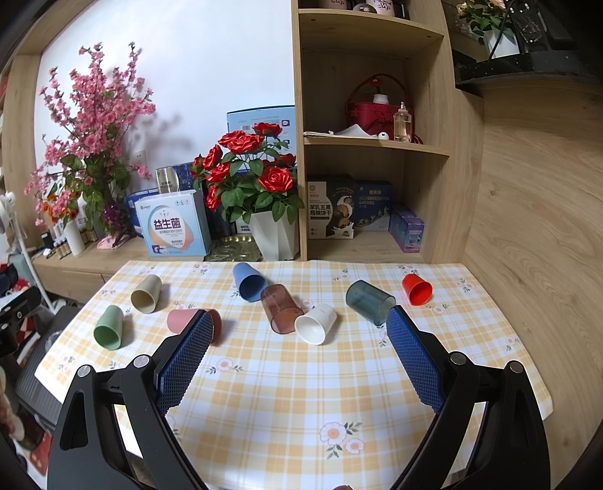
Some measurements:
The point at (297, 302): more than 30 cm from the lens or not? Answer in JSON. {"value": true}
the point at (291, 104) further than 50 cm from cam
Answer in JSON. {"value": true}
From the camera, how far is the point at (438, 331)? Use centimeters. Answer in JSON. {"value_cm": 41.1}
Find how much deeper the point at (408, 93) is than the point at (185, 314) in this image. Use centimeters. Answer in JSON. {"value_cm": 24.8}
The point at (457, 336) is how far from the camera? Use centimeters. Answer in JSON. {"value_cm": 38.9}
